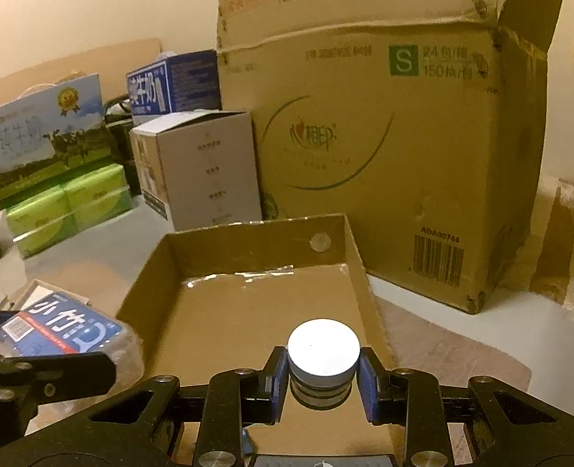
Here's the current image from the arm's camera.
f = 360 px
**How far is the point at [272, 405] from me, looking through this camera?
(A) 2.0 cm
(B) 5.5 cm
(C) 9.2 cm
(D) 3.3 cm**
(C)

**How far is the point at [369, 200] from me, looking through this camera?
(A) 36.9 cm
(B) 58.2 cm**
(A)

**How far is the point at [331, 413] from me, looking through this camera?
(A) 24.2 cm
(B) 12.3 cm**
(A)

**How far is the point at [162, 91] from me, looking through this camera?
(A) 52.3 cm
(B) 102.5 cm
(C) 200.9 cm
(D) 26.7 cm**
(A)

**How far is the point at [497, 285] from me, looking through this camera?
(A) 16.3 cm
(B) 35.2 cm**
(B)

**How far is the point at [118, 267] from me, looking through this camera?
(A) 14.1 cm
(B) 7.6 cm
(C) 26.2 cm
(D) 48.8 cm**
(D)

